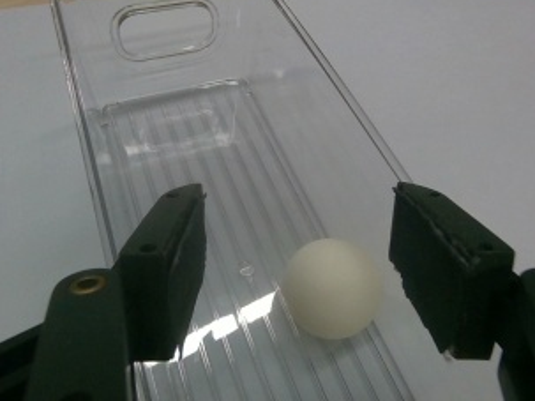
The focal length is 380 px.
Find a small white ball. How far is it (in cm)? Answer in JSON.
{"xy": [329, 287], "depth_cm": 14.4}
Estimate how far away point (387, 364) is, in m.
0.167
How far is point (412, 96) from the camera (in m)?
0.259
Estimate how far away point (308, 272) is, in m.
0.147
